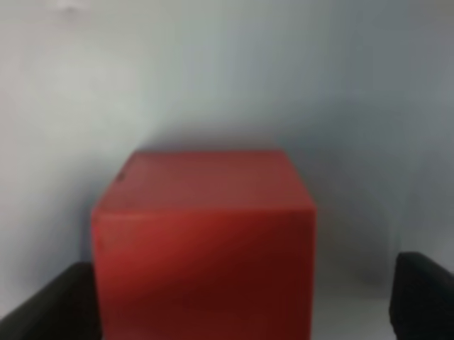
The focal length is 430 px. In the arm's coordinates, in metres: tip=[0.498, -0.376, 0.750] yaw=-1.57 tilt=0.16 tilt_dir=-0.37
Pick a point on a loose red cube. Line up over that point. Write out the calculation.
Loose red cube: pixel (203, 241)
Where the gripper would land: (242, 282)
Gap right in the image ≈ -0.011 m
Gap up in the image ≈ 0.024 m
Image right, in the arm's axes = (cos(yaw), sin(yaw)) = (cos(-1.57), sin(-1.57)) = (0.001, -1.000)
Image up, in the arm's axes = (-sin(yaw), cos(yaw)) = (1.000, 0.001)
Move = gap right · image right + gap up · image up = -0.011 · (0.001, -1.000) + 0.024 · (1.000, 0.001) = (0.024, 0.011) m
Goal = tip + move = (0.498, -0.376) + (0.024, 0.011) = (0.522, -0.365) m
Length of the move = √(0.024² + 0.011²) = 0.026 m
Lined up already (within 0.02 m)? 0.026 ≥ 0.02, so no
